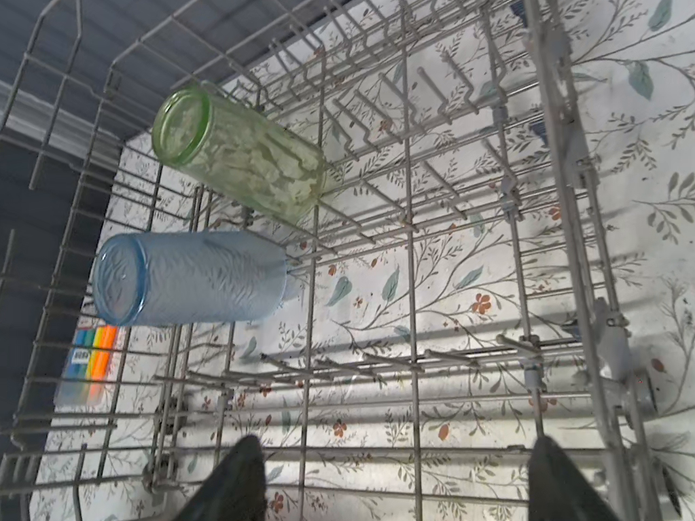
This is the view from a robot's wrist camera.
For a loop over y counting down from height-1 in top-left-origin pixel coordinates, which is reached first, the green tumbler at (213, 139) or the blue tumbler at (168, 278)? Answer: the blue tumbler
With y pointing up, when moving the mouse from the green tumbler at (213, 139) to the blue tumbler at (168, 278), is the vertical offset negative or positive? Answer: negative
